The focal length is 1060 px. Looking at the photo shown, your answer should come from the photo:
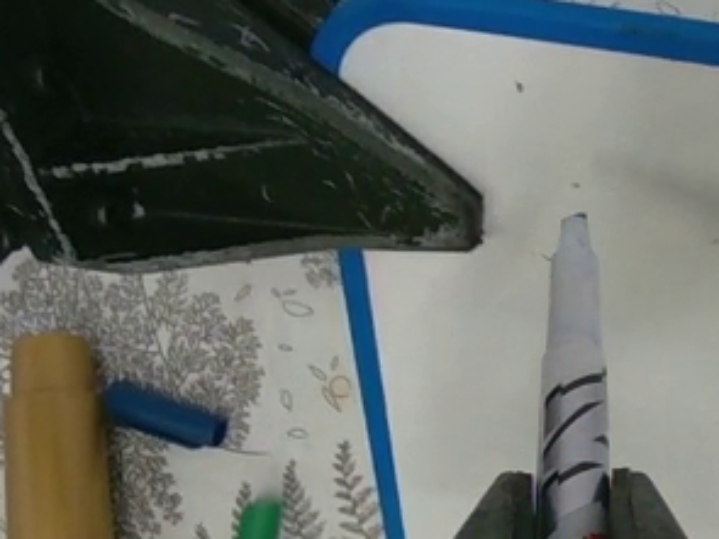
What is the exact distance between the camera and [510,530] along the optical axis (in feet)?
0.384

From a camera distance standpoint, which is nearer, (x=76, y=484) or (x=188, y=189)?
(x=188, y=189)

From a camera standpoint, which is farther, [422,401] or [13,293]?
[13,293]

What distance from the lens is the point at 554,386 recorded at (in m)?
0.148

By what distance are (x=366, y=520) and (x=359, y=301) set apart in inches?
5.65

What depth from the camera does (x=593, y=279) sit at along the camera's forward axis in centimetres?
16.3

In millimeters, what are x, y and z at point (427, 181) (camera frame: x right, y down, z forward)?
(13, -16, 197)

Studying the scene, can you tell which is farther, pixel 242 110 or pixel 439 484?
pixel 439 484

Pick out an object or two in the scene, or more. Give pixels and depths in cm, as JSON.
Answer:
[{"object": "whiteboard marker", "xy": [571, 369], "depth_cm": 14.8}, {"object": "blue cap", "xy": [166, 415], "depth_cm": 37.5}]

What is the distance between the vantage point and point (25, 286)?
0.413 metres

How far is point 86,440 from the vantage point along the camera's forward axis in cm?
36.8

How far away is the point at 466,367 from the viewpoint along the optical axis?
0.236 m

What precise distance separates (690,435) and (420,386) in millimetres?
63

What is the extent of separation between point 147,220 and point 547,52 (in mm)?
90

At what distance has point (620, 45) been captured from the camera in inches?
6.78

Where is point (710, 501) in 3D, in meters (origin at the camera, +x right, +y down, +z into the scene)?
(0.083, 0.055, 0.238)

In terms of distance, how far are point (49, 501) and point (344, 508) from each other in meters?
0.093

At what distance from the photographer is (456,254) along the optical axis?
8.46 inches
